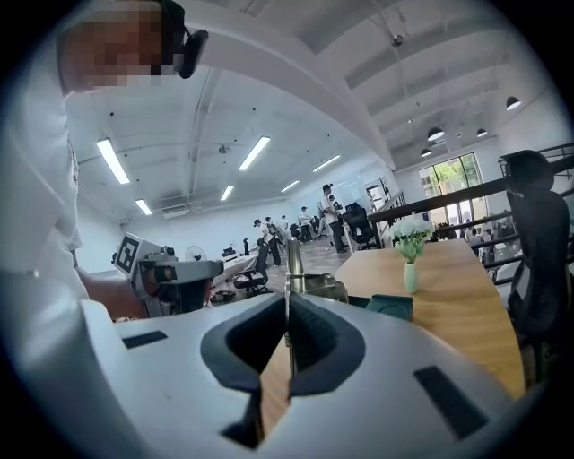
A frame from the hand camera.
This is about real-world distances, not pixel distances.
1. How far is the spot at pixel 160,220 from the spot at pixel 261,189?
About 4.13 m.
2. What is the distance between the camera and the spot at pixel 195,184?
About 3.72 m.
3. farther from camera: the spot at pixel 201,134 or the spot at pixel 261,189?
The spot at pixel 261,189.
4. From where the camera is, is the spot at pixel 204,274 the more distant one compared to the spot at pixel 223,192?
Nope.
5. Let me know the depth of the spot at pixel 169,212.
About 3.77 m.
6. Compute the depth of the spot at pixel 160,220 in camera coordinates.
About 3.76 m.
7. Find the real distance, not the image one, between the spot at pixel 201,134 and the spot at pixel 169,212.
About 3.22 m.
